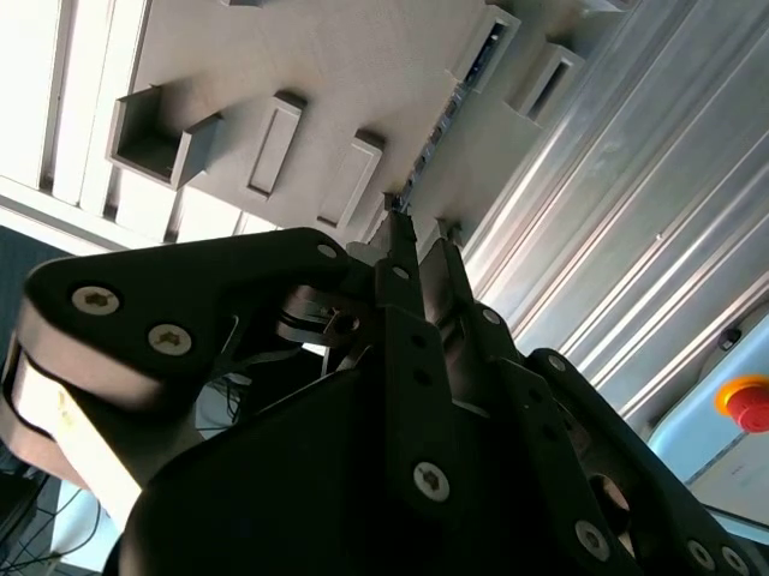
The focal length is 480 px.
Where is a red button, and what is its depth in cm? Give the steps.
Pixel: (749, 402)
Opposite edges: (747, 388), (747, 431)
Size in the image = 431 - 388 = 43 px
Real size: about 2.7 cm
Distance from the camera = focal length * real size / size in the image = 480 * 2.7 / 43 = 30.1 cm
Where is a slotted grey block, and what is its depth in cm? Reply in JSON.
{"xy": [170, 167], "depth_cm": 25.4}
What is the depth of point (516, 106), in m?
0.244
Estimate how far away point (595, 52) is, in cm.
24.2
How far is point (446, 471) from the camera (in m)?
0.070
